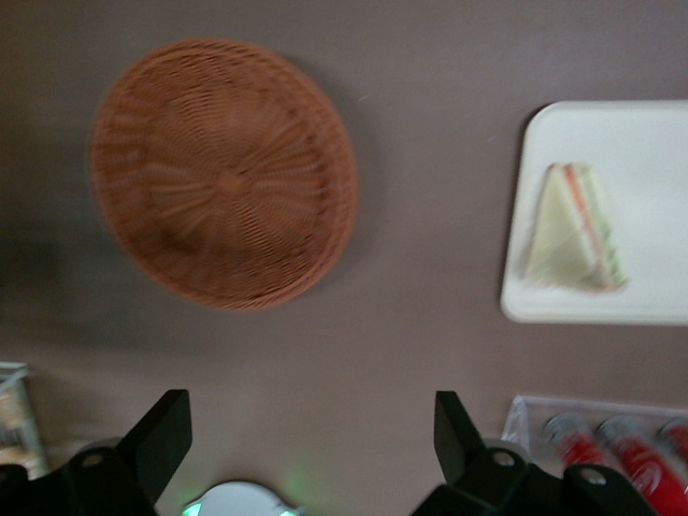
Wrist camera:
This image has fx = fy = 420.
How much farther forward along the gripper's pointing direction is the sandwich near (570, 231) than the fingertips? 0.340 m
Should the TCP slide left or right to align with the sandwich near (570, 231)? right
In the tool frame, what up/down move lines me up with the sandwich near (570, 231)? up by 0.035 m
